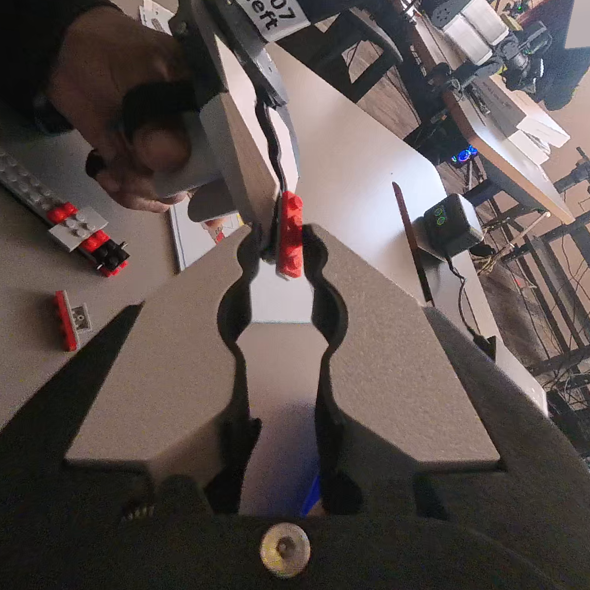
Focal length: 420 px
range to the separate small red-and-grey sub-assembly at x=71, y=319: 216mm
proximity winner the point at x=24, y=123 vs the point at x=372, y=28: The point at x=24, y=123
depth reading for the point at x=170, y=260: 285mm
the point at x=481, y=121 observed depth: 1319mm
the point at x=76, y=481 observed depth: 63mm
